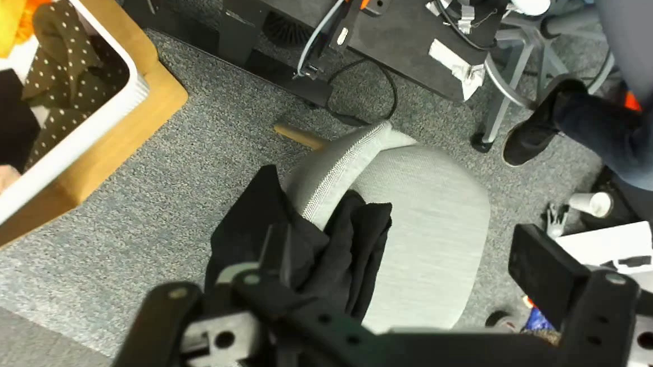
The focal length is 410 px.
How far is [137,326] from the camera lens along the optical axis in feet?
0.307

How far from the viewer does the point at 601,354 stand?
3.15 inches

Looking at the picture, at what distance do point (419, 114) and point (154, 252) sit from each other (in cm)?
97.0

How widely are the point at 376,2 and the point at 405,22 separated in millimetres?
46

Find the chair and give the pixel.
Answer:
(429, 229)

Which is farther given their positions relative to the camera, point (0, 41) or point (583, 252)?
point (583, 252)

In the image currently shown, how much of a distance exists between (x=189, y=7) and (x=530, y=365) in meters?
1.317

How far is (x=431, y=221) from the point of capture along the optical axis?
0.911 meters

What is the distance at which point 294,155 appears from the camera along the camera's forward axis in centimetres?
134.7

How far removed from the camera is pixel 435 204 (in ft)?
2.981

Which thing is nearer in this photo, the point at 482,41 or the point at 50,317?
the point at 482,41

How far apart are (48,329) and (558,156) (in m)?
1.803

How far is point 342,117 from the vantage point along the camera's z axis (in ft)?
4.423

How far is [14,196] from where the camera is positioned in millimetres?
430

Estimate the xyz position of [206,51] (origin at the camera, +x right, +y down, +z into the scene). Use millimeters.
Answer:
(-336, -370, 1149)

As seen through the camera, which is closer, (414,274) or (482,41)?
(482,41)

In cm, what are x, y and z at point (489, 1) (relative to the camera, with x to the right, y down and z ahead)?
(20.2, -22.5, 51.0)

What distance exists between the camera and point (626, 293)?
10.9 centimetres
